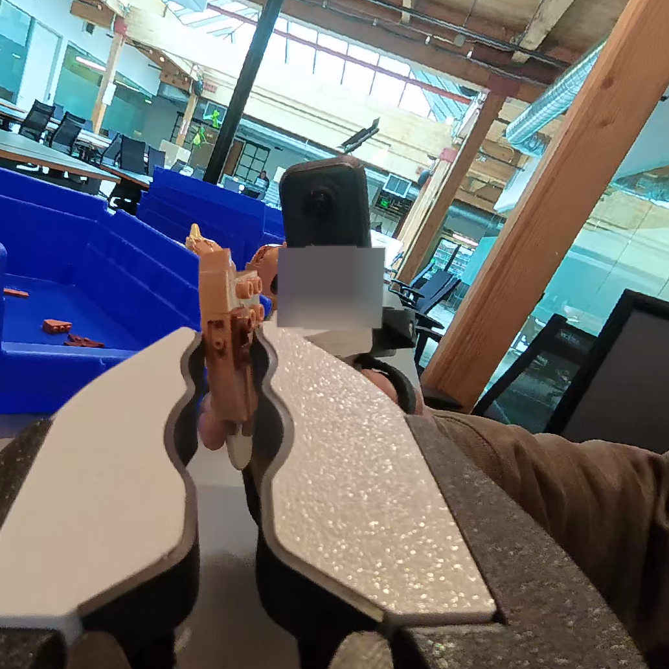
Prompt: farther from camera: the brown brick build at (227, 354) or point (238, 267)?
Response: point (238, 267)

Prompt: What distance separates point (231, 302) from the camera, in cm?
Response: 13.1

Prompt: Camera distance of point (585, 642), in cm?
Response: 6.5

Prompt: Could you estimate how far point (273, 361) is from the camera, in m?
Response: 0.111

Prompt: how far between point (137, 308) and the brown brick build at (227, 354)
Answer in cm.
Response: 39.2

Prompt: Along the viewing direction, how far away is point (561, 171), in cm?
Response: 177.1

